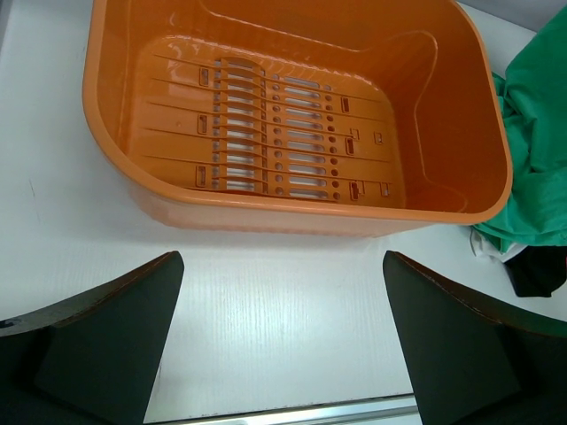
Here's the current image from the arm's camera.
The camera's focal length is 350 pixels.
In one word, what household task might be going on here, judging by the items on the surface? Laundry
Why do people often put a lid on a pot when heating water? A lid keeps the heat in so the water boils faster.
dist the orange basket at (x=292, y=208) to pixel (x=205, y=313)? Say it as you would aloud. One hundred eighty-three millimetres.
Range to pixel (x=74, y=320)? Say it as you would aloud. Seventy-seven millimetres.
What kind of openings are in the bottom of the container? Slots and small round holes
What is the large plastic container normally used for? It is normally used for holding or carrying things such as laundry or household items.
